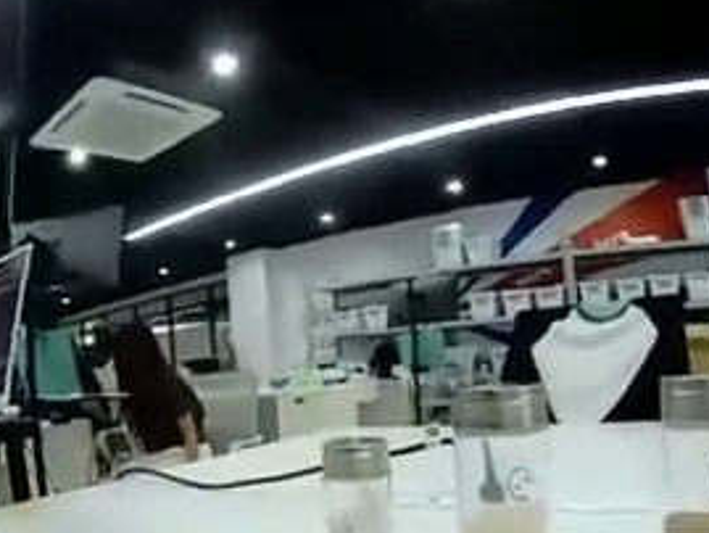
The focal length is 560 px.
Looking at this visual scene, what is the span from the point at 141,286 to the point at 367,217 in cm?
254.1

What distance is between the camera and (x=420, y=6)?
2.950 meters

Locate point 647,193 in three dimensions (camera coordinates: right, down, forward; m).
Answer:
(2.716, -0.821, 4.712)

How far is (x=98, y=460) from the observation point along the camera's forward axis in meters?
2.153

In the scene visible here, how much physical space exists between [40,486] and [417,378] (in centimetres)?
265.6

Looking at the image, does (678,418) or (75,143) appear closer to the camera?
(678,418)

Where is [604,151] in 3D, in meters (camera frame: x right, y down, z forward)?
(2.346, -1.198, 4.863)

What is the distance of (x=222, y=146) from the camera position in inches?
172.06

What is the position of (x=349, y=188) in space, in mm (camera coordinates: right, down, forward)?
(-48, -801, 5659)

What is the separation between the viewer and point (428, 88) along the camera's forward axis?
12.691 feet

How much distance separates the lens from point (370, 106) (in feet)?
13.357

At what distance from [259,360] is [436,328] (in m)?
2.278

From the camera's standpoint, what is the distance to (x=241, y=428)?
8.436 feet

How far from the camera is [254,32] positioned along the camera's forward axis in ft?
9.848

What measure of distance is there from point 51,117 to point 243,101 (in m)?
1.313

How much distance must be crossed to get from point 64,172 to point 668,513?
4.697 metres

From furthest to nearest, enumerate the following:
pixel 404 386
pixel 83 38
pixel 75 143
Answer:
pixel 404 386 > pixel 75 143 > pixel 83 38

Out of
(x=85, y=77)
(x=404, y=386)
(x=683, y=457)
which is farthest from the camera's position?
(x=404, y=386)

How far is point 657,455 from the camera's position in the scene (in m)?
0.626

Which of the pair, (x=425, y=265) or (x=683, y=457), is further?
(x=425, y=265)

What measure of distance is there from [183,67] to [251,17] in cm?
58.5

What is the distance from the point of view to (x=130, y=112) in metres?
3.088

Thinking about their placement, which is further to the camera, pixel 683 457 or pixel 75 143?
pixel 75 143
